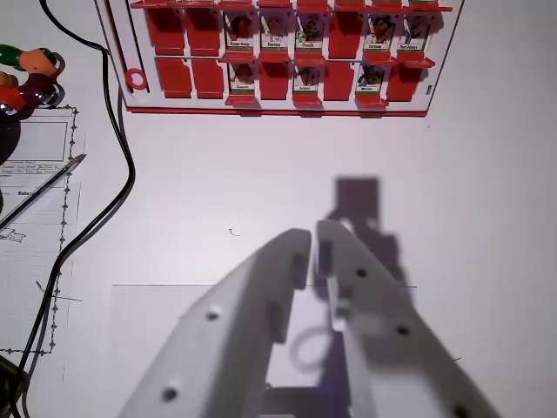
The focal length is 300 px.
What's the distance to the printed sheet at pixel column 33, row 261 from the camera position? Answer: About 0.294 m from the camera.
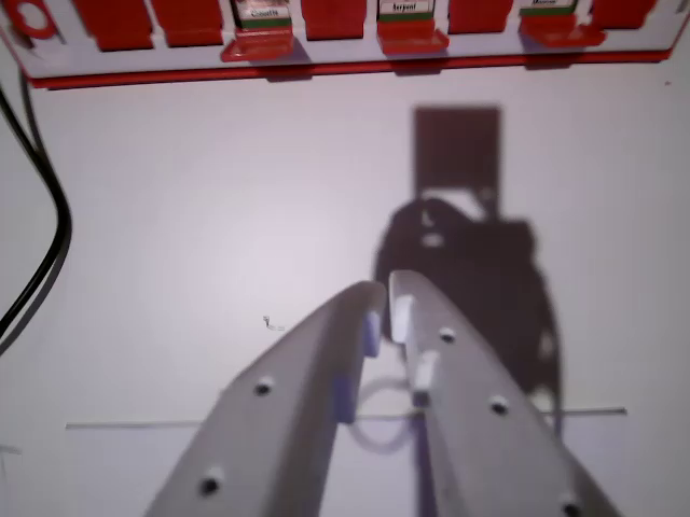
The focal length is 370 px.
What's the distance to the red lip at pixel column 259, row 49 from the camera position? Answer: About 0.170 m from the camera.
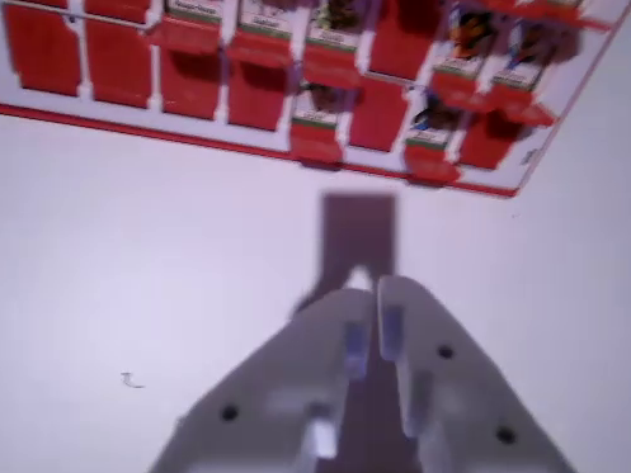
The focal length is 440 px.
What's the distance to the white tabletop at pixel column 83, row 284 from the camera position? Answer: About 0.230 m from the camera.
